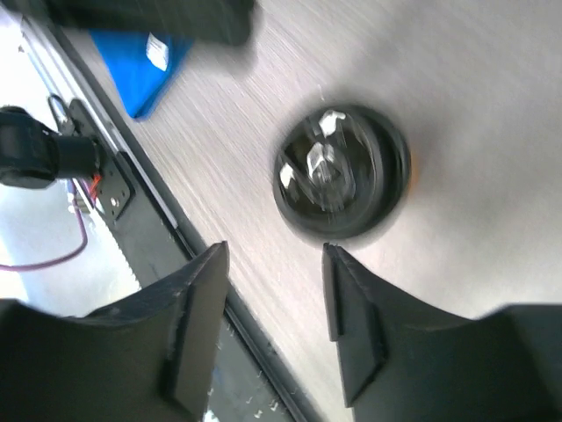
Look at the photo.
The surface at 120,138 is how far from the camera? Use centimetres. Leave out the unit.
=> 48.4
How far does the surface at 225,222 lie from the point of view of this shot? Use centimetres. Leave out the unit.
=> 38.7
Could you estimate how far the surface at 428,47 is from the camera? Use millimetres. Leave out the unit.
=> 255
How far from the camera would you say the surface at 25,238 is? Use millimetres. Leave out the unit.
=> 683
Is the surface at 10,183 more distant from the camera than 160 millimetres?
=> Yes.
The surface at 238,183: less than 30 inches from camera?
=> Yes.
